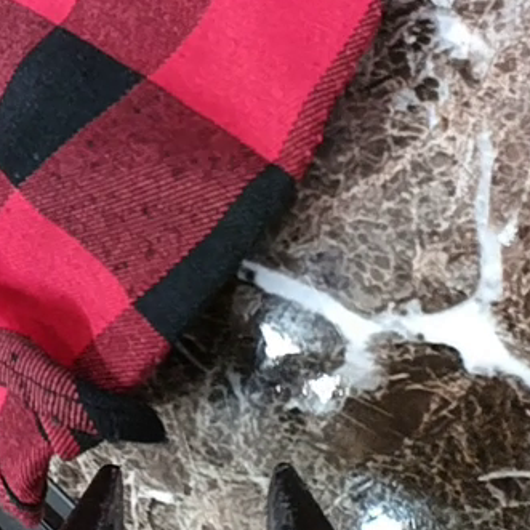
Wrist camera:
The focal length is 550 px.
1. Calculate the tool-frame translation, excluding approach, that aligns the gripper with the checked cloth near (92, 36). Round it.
3 centimetres to the left, 7 centimetres up
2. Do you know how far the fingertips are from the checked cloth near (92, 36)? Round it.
11 centimetres
